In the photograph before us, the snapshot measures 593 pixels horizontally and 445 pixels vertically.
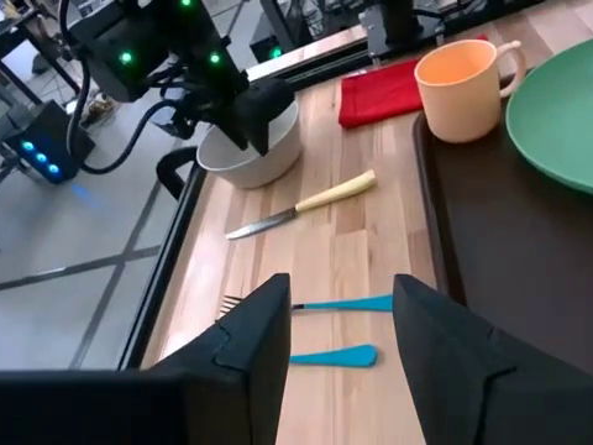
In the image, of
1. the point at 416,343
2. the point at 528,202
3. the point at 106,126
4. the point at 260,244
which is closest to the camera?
the point at 416,343

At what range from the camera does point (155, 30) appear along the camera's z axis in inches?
14.47

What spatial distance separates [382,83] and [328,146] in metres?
0.142

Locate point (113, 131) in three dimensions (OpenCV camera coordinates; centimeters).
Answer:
(-165.4, -81.9, 367.4)

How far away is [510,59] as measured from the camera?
535 millimetres

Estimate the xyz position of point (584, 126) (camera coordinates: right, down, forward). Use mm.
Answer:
(294, -97, 393)

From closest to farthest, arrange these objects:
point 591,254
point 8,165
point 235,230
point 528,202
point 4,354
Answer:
1. point 591,254
2. point 528,202
3. point 235,230
4. point 4,354
5. point 8,165

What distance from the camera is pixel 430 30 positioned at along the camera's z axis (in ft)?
2.102

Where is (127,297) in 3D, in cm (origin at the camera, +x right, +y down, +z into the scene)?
(-81.0, 36.1, 194.9)

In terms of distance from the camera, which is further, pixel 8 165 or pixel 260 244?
pixel 8 165

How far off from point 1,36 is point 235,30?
1912 millimetres

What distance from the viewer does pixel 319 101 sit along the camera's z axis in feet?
2.248

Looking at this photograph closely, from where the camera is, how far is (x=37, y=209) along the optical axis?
10.401 feet

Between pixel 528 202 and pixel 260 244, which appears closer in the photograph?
pixel 528 202

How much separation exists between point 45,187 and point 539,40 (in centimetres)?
380.0

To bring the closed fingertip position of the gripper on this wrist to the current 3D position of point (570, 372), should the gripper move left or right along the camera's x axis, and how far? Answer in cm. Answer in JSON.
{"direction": "right", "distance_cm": 2.6}

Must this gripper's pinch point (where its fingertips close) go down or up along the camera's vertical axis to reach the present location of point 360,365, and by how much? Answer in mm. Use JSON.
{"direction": "down", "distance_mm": 104}

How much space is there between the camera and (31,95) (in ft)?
12.065

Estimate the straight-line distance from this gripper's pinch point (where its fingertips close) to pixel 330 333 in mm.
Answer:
286

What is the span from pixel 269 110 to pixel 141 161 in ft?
9.217

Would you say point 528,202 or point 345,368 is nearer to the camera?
point 345,368

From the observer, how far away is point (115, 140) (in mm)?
3494

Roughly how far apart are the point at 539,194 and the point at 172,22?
1.267 ft

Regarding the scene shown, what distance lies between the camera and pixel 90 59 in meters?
0.348

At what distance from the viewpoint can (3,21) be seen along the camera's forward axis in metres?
3.460

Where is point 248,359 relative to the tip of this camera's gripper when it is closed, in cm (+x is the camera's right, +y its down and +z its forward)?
(-2.2, 0.1, -4.6)
